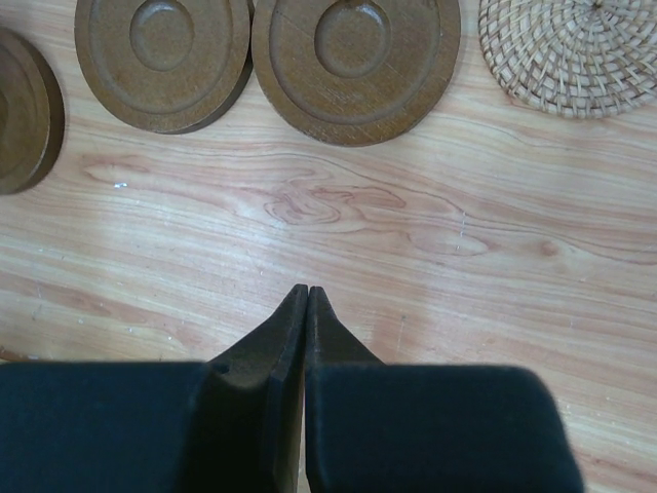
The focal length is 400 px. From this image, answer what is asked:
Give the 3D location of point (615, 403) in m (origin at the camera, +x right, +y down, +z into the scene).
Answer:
(0.162, 0.089, 0.221)

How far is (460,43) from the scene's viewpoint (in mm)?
207

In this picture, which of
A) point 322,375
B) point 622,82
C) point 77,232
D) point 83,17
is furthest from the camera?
point 77,232

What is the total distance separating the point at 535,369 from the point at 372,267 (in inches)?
4.30

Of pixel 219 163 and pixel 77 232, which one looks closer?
pixel 219 163

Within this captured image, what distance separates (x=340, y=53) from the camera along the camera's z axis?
211 mm

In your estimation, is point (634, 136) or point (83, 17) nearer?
point (634, 136)

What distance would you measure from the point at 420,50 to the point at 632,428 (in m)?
0.237

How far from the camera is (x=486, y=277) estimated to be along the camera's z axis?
0.223 m

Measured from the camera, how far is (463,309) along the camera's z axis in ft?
0.749

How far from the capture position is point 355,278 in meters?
0.237

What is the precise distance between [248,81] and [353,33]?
6.5cm

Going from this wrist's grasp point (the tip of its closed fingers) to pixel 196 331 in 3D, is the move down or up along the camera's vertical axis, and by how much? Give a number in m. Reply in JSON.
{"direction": "down", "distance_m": 0.038}

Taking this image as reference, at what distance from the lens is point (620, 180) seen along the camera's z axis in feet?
0.666

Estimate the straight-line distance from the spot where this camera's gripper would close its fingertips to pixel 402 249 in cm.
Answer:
9.6

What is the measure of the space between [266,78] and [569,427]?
0.262 metres

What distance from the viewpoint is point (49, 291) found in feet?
0.919

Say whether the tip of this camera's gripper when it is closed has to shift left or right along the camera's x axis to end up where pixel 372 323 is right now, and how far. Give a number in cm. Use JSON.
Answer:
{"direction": "right", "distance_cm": 3.4}

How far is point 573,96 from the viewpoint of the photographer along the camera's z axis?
0.196 m

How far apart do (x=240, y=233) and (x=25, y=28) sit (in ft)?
0.623

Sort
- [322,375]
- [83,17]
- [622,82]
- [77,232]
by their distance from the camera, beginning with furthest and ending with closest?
[77,232]
[83,17]
[622,82]
[322,375]

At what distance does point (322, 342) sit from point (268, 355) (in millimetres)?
14

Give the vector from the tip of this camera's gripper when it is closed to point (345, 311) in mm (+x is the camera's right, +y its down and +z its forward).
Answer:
(18, 21, 92)

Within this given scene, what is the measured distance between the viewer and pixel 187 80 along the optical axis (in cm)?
22.6

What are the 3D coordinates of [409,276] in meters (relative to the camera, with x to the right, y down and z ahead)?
(0.048, 0.019, 0.231)

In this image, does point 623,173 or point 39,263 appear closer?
point 623,173

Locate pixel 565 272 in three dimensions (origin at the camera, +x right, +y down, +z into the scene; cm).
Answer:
(13.0, 1.6, 21.5)
